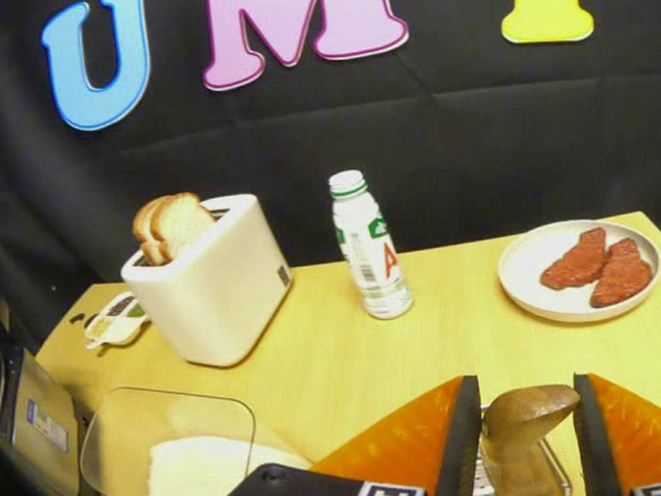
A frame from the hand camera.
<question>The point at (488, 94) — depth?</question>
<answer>About 62.6 centimetres from the camera.</answer>
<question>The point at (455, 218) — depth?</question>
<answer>About 75.3 centimetres from the camera.</answer>
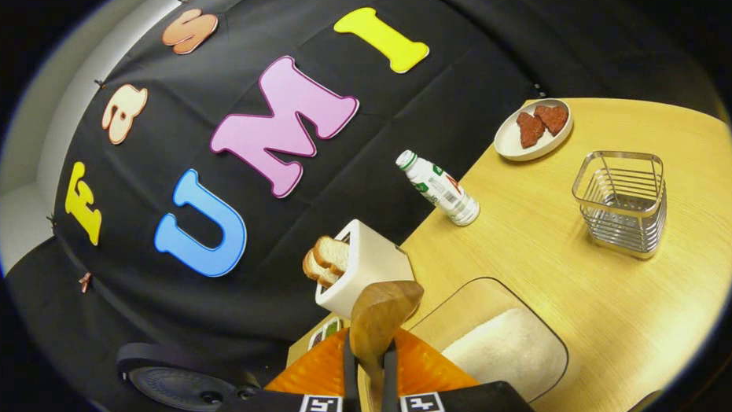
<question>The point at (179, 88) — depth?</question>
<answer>About 57.6 centimetres from the camera.</answer>
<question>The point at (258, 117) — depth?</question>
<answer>About 64.4 centimetres from the camera.</answer>
